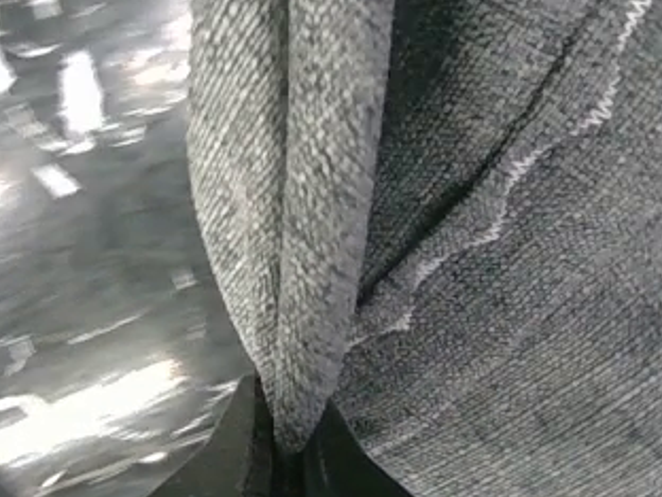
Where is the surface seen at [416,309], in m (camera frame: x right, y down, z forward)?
(0.013, 0.010, 0.132)

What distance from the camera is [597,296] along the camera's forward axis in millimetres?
130

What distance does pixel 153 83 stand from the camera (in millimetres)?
128

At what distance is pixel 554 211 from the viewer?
0.403ft

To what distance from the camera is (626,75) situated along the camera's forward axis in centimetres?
11.2

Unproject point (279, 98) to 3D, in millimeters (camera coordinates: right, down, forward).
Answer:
(-7, -19, 105)

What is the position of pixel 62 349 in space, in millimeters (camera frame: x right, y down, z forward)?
(-53, 20, 160)

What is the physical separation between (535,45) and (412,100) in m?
0.017

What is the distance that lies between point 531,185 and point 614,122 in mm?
14

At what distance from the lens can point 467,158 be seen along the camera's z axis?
0.391 feet

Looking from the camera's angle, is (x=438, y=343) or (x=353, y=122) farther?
(x=438, y=343)

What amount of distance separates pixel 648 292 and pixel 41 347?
0.365ft

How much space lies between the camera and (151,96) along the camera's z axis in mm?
129

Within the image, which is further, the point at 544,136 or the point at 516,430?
the point at 516,430

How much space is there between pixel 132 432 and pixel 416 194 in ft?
0.281

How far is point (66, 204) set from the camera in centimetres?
14.2

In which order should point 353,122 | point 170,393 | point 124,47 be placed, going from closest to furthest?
point 353,122, point 124,47, point 170,393

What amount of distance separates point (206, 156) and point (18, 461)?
0.328ft

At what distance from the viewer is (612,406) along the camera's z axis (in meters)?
0.140

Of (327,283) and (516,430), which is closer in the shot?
(327,283)

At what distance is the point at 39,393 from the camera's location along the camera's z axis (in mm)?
168

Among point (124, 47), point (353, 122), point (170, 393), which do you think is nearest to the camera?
point (353, 122)

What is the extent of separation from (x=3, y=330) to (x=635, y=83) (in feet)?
0.396
